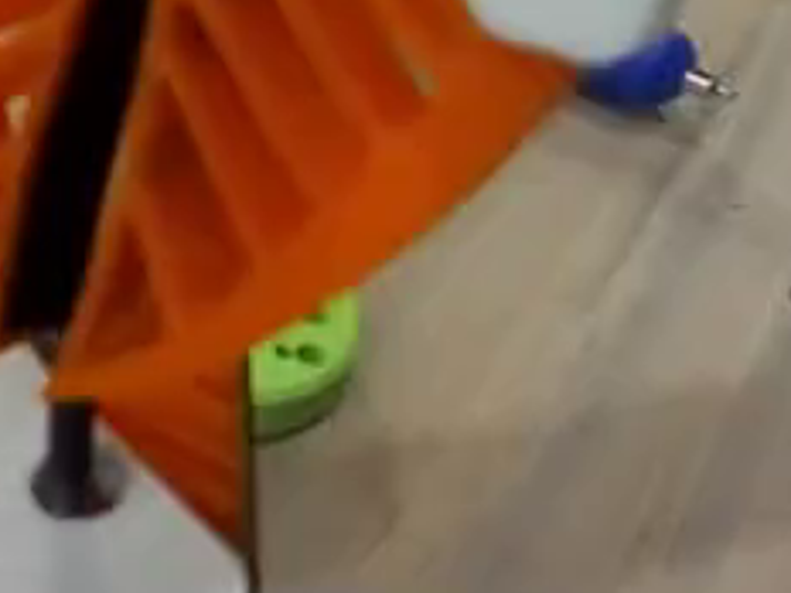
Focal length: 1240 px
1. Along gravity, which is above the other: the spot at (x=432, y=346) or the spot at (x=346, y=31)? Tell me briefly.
The spot at (x=346, y=31) is higher.
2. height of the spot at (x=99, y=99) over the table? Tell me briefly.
Its height is 22cm.
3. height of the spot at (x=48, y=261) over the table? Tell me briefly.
Its height is 21cm.
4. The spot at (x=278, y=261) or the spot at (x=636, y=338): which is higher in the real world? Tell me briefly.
The spot at (x=278, y=261) is higher.
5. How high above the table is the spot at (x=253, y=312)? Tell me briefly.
It's 22cm up.
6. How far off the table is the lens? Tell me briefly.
It's 28cm up.
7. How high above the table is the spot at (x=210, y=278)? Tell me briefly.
It's 22cm up.
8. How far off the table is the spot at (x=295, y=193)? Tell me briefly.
It's 23cm up.
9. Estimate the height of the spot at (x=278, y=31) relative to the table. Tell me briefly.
It's 24cm up.
